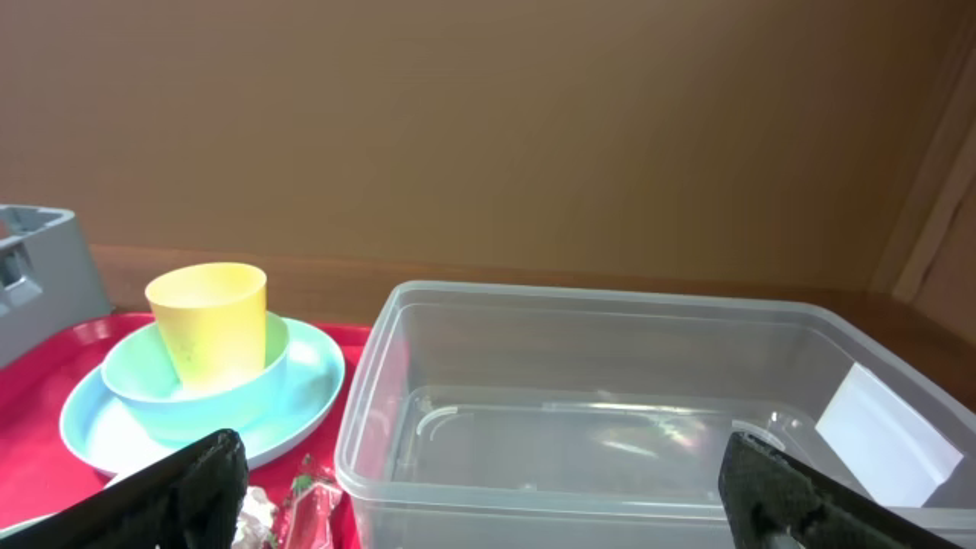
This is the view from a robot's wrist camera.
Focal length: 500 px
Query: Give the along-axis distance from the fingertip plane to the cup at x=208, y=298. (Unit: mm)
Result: 231 mm.
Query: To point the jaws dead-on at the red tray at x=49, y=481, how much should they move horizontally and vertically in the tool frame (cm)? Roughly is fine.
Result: 26 cm to the left; 17 cm down.
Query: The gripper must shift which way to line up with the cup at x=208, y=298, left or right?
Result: Left.
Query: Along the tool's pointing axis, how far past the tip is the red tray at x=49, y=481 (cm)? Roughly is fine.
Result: 14 cm.
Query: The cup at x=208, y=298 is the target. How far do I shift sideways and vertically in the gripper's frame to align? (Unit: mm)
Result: 193 mm to the left; 87 mm down.
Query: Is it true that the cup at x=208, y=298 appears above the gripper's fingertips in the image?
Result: Yes.
